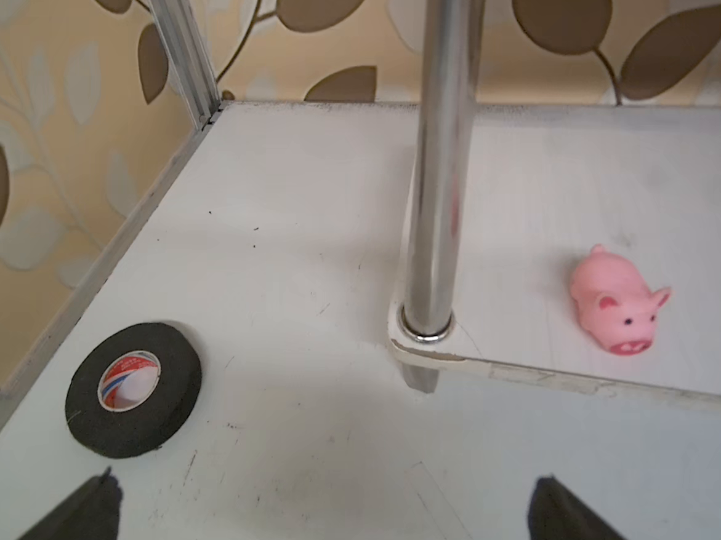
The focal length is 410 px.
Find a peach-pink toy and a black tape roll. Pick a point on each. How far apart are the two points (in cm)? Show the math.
Peach-pink toy: pixel (618, 307), depth ≈ 19.1 cm
Black tape roll: pixel (122, 422), depth ≈ 26.5 cm
Gap in the image plane ≈ 27.6 cm
Depth gap = 26.5 - 19.1 = 7.4 cm
Total distance = √(gap in the image plane² + depth gap²) = √(27.6² + 7.4²) = 28.6 cm
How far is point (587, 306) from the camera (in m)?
0.204
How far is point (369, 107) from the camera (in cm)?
49.4
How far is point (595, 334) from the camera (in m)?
0.201
